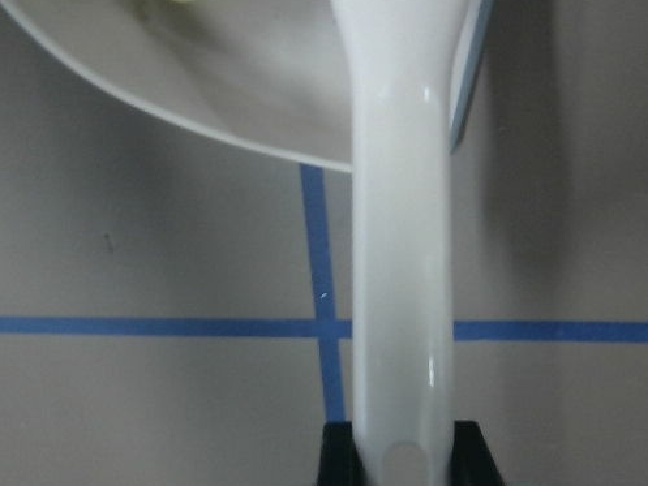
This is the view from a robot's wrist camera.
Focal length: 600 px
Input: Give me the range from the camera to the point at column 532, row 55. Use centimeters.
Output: 21.7 cm
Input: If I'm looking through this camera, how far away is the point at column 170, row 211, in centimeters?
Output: 27.7 cm
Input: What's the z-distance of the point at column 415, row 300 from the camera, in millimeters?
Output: 139 mm
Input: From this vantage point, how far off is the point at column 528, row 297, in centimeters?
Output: 25.0 cm
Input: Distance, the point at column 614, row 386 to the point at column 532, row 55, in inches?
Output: 5.7 in
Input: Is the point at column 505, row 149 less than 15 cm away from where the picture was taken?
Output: no
